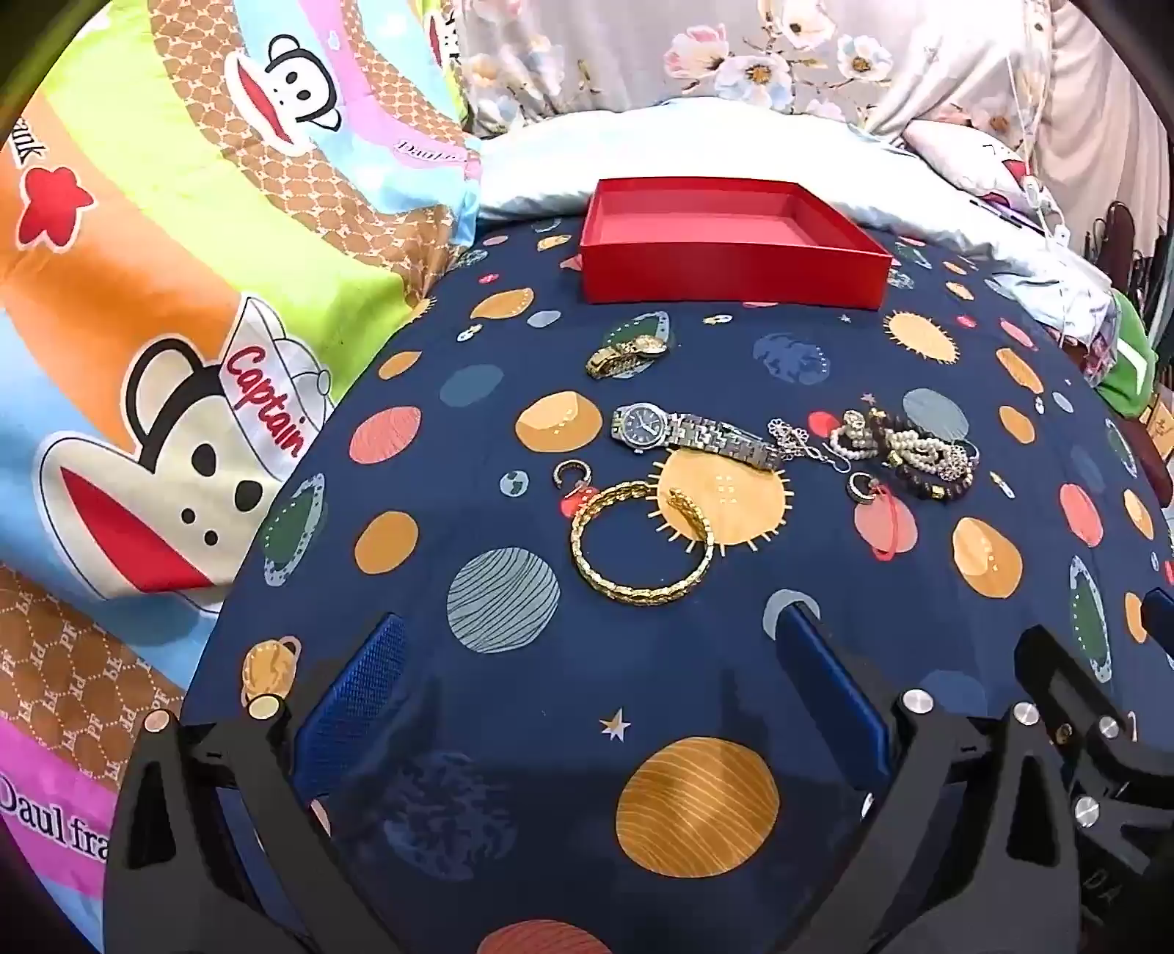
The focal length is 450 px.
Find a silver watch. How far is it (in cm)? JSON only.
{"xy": [637, 425], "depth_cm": 22.2}
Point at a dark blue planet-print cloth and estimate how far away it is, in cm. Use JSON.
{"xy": [577, 770], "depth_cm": 13.0}
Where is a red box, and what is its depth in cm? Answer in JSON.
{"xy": [698, 260], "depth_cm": 28.5}
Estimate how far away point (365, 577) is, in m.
0.19
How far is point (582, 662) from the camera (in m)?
0.16
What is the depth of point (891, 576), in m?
0.16
